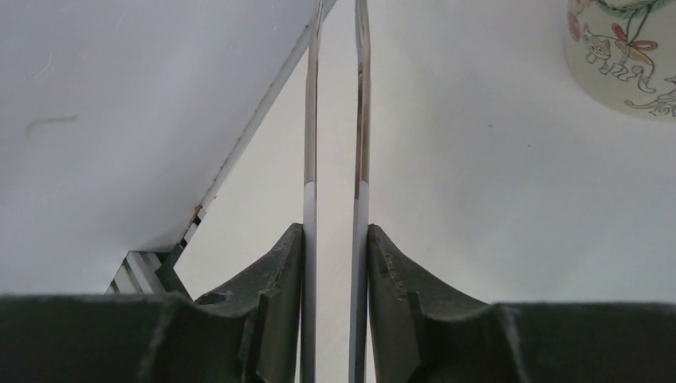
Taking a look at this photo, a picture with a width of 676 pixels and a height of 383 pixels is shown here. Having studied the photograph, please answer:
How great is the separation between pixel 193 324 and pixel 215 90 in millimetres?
333

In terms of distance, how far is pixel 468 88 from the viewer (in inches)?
8.47

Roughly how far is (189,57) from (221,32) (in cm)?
3.6

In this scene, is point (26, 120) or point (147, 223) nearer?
point (26, 120)

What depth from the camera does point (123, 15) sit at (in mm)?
252

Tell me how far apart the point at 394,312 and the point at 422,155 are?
0.157 m

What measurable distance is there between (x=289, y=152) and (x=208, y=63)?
12.2cm

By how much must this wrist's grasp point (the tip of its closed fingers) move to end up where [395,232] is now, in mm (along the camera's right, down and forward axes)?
(37, 10, 73)

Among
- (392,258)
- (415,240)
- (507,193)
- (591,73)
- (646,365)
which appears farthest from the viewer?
(415,240)

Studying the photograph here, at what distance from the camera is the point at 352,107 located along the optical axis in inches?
10.18

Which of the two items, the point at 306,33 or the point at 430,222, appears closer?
the point at 430,222

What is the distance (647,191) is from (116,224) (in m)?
0.415

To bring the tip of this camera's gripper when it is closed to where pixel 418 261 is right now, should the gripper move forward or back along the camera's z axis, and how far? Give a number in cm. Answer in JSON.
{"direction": "forward", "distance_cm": 6.2}

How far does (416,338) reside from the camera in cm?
6.1

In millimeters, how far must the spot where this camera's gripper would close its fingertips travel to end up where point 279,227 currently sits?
134

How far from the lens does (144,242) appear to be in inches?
14.92

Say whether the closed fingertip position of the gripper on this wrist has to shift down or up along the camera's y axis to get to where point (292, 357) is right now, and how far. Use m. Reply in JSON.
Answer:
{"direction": "down", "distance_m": 0.033}

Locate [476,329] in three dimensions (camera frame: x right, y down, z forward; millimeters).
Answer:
(17, 17, 42)

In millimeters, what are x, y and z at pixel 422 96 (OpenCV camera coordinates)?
(55, -64, 231)

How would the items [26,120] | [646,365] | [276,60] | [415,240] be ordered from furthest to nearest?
[276,60] → [26,120] → [415,240] → [646,365]

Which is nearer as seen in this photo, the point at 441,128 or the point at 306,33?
the point at 441,128

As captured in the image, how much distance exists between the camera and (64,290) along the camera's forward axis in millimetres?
346

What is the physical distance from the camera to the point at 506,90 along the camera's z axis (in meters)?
0.203

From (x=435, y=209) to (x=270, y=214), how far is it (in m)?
0.135

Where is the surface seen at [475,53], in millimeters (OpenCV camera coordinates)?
(86, -88, 217)

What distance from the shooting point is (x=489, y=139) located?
20.3cm

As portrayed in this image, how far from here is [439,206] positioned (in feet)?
0.693
